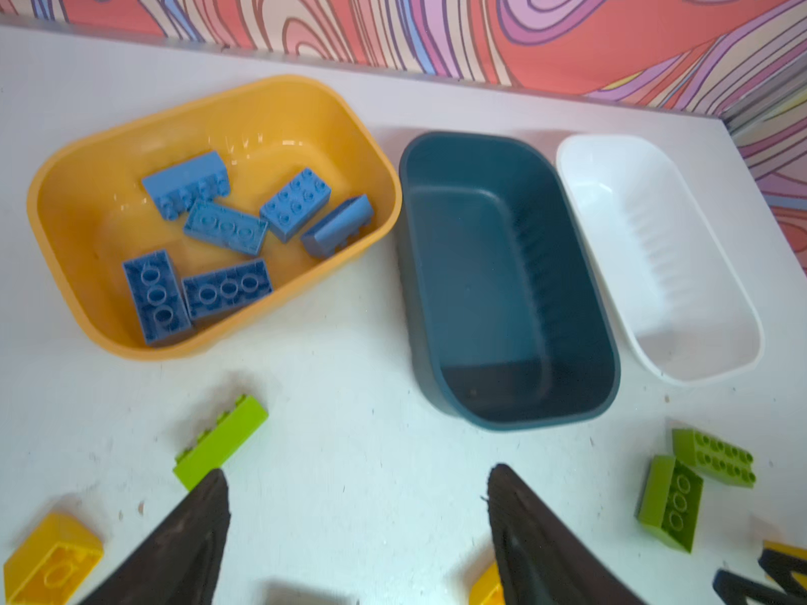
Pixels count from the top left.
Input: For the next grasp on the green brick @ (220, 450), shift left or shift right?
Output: Left
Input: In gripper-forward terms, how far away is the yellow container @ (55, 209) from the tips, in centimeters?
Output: 17.3 centimeters
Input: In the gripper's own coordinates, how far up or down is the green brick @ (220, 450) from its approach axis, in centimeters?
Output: 9.8 centimeters down
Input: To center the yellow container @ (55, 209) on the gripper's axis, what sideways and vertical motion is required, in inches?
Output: 7.9 inches left and 1.3 inches up
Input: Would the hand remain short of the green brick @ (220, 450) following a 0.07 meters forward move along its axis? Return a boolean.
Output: True
